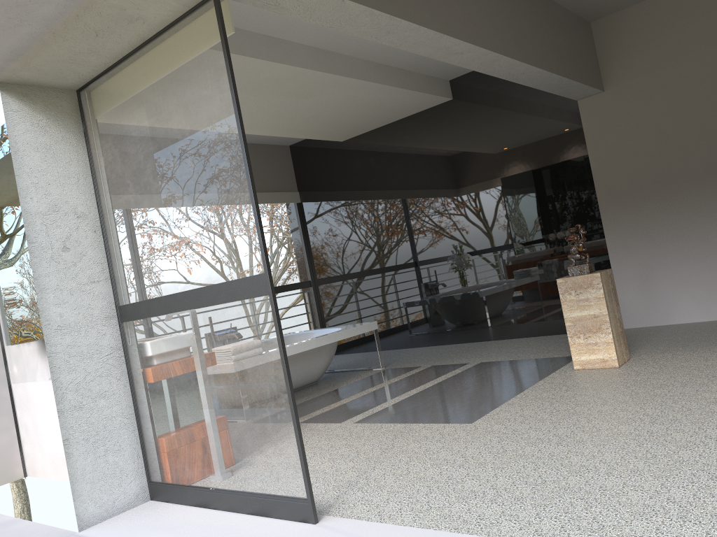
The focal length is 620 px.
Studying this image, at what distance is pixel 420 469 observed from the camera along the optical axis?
306cm

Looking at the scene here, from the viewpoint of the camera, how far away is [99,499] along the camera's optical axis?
3.20 metres

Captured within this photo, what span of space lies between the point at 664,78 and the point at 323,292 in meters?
4.87

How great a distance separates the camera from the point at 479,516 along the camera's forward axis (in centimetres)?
238

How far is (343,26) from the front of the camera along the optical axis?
3.30 meters

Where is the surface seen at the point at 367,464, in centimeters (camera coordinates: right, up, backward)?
(5, -108, -331)

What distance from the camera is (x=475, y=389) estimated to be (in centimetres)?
464

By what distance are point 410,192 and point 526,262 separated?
5.51ft

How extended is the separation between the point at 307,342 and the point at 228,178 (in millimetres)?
2245

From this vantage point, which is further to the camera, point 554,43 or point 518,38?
point 554,43

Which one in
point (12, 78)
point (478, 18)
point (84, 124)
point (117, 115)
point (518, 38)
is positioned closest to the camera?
point (12, 78)

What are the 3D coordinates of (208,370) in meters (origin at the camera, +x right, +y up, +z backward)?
(-0.46, -0.33, -1.89)

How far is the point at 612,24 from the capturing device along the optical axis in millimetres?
5913

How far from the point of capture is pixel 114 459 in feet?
10.8

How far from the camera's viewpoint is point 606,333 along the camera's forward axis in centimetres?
448

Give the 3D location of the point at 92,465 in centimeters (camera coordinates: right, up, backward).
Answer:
(-137, -105, -320)

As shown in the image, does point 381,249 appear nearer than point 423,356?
No

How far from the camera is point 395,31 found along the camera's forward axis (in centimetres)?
351

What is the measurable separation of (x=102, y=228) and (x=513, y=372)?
10.8 ft

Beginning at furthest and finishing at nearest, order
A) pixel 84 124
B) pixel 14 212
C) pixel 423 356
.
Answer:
1. pixel 423 356
2. pixel 14 212
3. pixel 84 124

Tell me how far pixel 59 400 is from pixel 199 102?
85.9 inches

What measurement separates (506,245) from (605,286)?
2.34 m

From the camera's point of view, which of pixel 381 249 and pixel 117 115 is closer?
pixel 117 115
